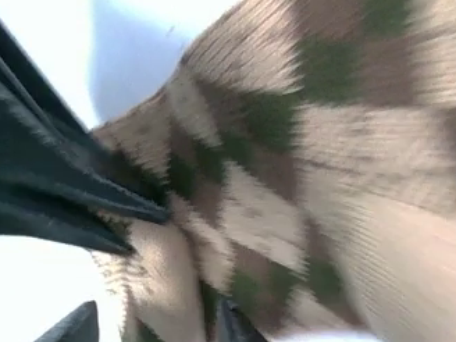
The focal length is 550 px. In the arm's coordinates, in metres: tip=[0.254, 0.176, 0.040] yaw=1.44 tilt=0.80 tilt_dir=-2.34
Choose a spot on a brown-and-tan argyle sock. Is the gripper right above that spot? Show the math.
Brown-and-tan argyle sock: pixel (374, 146)
Where the gripper would land: (186, 297)
Gap right in the picture ≈ 0.045 m
Gap up in the picture ≈ 0.050 m
Picture right, in the arm's axes = (cos(yaw), sin(yaw)) = (cos(1.44), sin(1.44)) = (0.130, 0.991)
Picture up, in the arm's axes = (-sin(yaw), cos(yaw)) = (-0.991, 0.130)
Move = gap right * picture right + gap up * picture up = 0.045 * (0.130, 0.991) + 0.050 * (-0.991, 0.130) = (-0.044, 0.051) m
Target = tip + move = (0.254, 0.176) + (-0.044, 0.051) = (0.210, 0.227) m
Distance to move = sqrt((-0.044)^2 + 0.051^2) = 0.067 m
Lined up (within 0.02 m)? 0.067 >= 0.02, so no
